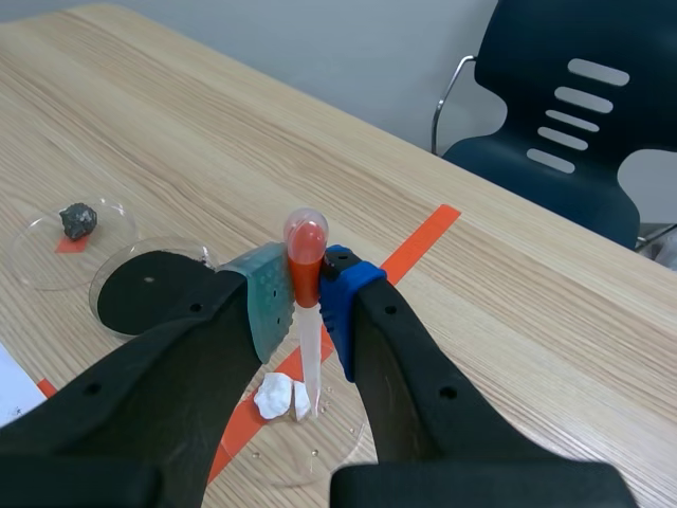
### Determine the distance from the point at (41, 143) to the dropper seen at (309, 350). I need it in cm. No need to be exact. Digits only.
42

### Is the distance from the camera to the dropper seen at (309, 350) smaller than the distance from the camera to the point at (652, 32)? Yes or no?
Yes.

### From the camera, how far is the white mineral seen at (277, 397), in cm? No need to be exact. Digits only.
24

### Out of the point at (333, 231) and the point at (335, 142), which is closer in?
point at (333, 231)

